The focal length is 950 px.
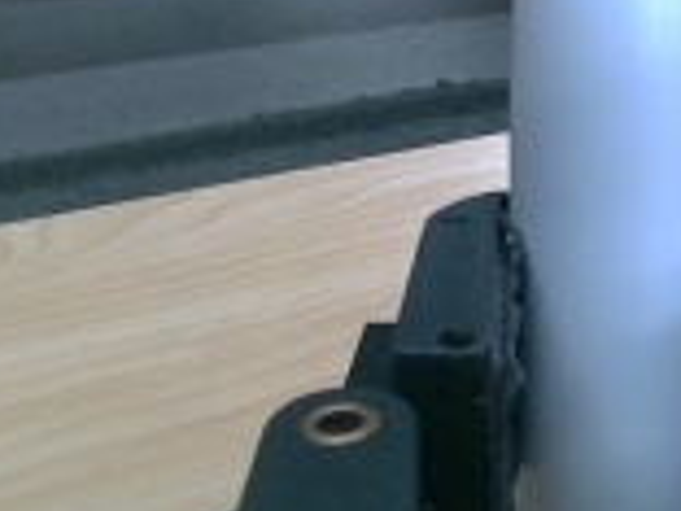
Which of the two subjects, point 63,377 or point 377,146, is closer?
point 63,377

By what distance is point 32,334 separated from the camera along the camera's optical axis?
0.38m

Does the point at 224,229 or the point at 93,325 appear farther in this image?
the point at 224,229

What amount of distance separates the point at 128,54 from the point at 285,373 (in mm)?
1281

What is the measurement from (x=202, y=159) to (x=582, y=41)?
4.229ft

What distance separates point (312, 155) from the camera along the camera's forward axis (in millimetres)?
1352

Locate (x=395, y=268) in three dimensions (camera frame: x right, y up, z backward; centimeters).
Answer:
(2.4, -0.5, -39.7)

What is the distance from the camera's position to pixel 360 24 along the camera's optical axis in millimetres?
1623

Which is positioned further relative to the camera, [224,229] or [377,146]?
[377,146]

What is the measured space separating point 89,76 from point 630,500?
1504 mm

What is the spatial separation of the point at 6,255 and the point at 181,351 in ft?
0.30

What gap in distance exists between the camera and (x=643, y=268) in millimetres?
85

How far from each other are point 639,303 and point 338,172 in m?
0.36

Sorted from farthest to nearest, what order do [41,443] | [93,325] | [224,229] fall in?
[224,229]
[93,325]
[41,443]

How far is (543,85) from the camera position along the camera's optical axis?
8.9 cm

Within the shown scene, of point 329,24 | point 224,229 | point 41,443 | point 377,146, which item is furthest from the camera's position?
point 329,24

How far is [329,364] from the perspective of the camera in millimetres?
361

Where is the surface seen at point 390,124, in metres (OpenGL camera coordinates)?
(0.078, 0.194, -1.405)

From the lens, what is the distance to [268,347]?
36.7 centimetres

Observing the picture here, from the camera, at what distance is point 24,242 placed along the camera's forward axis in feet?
1.35

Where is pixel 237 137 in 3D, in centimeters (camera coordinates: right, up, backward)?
(-13.8, 16.8, -138.6)

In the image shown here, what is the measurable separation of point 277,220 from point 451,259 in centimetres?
33.3

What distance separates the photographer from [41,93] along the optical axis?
1470mm
